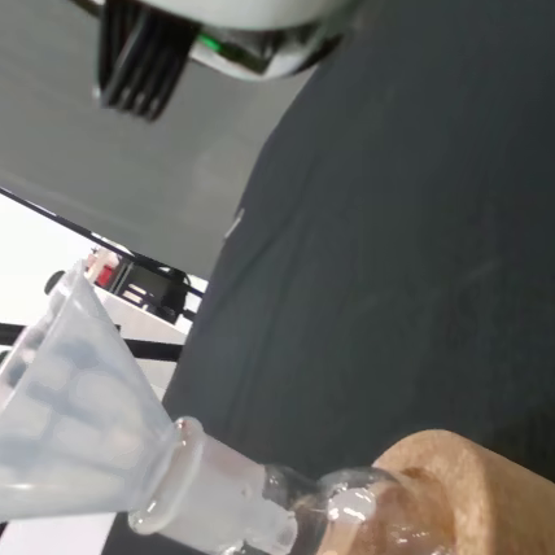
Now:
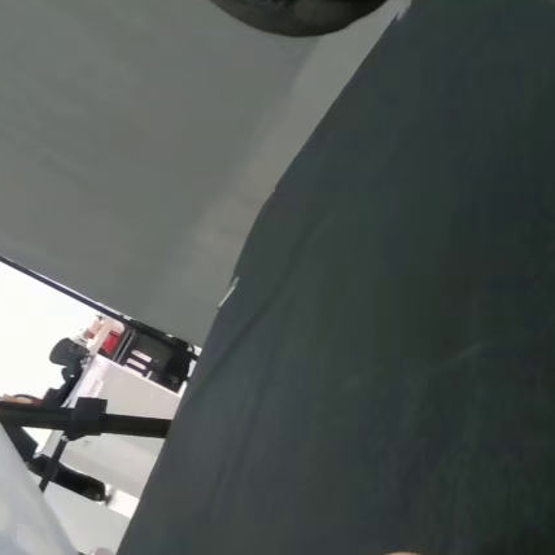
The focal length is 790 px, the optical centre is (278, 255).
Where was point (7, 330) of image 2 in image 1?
[0, 261]
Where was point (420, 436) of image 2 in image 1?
[437, 345]
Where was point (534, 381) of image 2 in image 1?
[544, 294]
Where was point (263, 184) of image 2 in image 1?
[263, 118]
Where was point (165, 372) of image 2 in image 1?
[161, 305]
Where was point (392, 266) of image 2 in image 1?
[406, 196]
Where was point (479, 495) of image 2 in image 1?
[492, 390]
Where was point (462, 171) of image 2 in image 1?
[475, 107]
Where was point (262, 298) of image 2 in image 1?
[271, 229]
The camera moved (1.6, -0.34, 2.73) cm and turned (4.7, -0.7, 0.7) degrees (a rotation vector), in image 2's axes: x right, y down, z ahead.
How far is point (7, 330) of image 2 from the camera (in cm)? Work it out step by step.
In image 1: (0, 261)
Lens distortion: small
Without the rotation = (0, 261) rotated by (-4.7, 0.7, -0.7) degrees = (10, 329)
Disparity in x = 10 - 7 = 3 px, too small to triangulate
Estimated depth ≈ 534.2 cm
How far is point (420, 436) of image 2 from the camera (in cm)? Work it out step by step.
In image 1: (437, 345)
Lens distortion: small
Without the rotation = (437, 345) rotated by (-4.7, 0.7, -0.7) degrees = (451, 410)
Disparity in x = 451 - 420 = 31 px
Pixels from centre = 451 - 278 = 173 px
Depth = (focal length × move right - pixels from centre × move ahead) / disparity = (790 × 1.6 - 173 × 2.73) / 31 = (1264 - 472.29) / 31 = 791.71 / 31 = 25.5 cm
